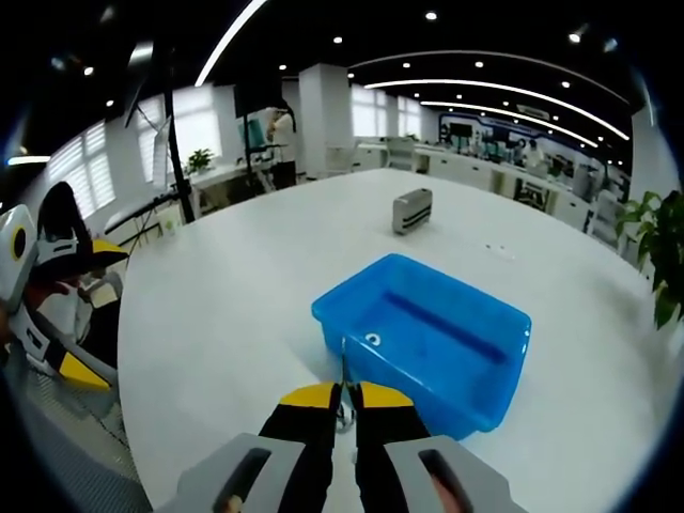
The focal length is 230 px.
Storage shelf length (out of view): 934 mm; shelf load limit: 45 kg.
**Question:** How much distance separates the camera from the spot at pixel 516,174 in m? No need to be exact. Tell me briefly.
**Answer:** Around 1.88 metres.

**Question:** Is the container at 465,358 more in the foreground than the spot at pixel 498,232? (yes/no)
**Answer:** yes

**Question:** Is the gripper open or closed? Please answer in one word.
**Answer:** Closed

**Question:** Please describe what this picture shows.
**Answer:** The picture shows a gripper with yellow-marked fingers at a blue plastic bin on a white table, with a small grey object behind the bin and an office in the background.

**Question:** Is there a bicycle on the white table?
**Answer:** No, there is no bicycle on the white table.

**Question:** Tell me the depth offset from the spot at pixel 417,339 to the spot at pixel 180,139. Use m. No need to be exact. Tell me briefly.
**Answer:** The spot at pixel 180,139 sits 2.50 metres further back.

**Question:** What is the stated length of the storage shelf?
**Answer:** The stated length of the storage shelf is 934 mm.

